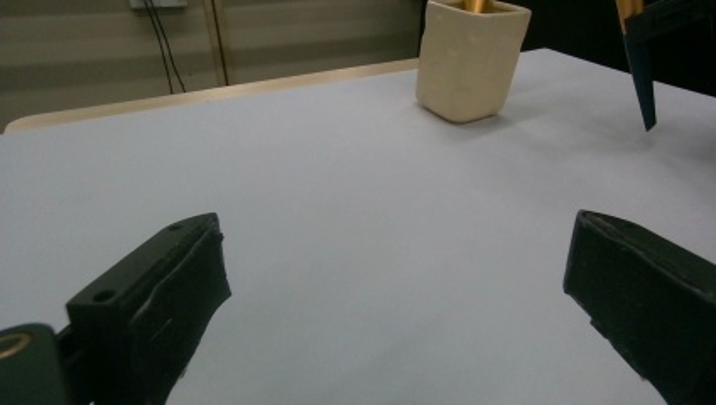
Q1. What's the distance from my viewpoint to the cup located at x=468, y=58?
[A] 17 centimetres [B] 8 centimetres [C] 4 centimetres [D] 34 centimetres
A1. [D] 34 centimetres

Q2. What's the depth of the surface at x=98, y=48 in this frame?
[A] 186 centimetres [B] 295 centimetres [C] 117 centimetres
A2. [C] 117 centimetres

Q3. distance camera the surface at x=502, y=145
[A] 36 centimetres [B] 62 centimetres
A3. [A] 36 centimetres

